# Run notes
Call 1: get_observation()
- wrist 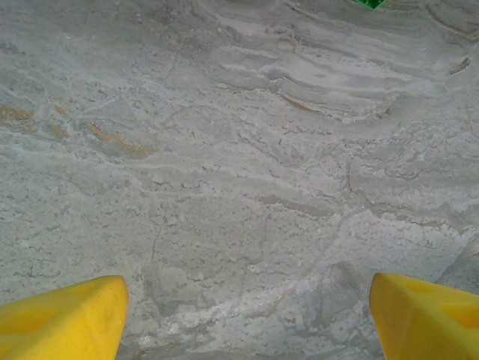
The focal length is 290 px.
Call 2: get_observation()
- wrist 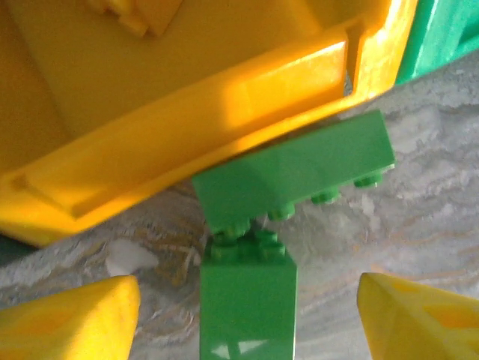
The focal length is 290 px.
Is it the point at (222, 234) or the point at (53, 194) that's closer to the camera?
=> point at (53, 194)
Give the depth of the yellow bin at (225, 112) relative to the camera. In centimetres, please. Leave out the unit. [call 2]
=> 7.8
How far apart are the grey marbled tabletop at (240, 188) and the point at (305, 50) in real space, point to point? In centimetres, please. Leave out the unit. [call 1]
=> 9.0
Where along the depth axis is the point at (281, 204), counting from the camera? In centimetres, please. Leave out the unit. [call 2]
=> 9.3
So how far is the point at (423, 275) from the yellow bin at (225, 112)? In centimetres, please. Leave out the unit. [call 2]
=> 11.7
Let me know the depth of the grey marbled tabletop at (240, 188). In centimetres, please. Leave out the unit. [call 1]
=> 15.4
